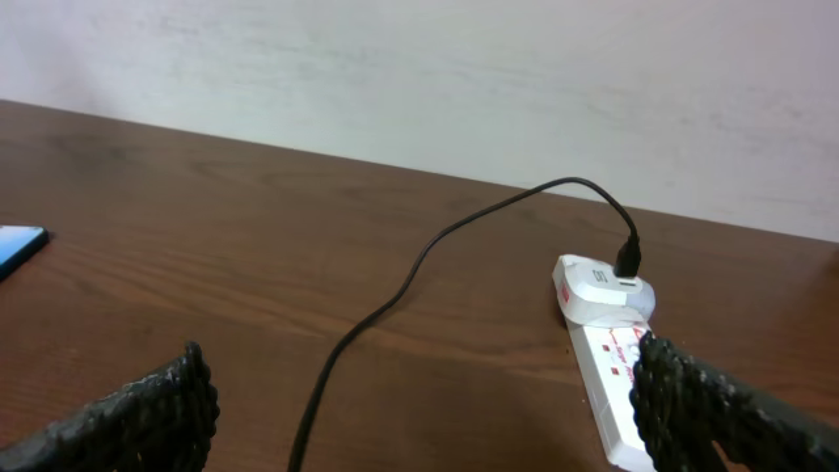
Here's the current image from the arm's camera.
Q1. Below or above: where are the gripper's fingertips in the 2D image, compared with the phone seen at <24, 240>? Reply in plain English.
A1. The gripper's fingertips appear below the phone seen at <24, 240> in the 2D image.

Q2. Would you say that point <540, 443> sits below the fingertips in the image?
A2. Yes.

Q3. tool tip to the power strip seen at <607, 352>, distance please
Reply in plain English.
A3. About 0.263 m.

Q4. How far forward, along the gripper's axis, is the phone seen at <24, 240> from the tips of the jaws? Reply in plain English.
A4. Something like 0.250 m.

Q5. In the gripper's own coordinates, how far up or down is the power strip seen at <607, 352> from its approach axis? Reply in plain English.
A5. The gripper should go 0.137 m down.

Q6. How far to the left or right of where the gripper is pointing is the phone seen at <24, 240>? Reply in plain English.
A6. Estimate: 0.335 m to the left.

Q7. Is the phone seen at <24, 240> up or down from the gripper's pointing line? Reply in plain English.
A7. Move the gripper down.

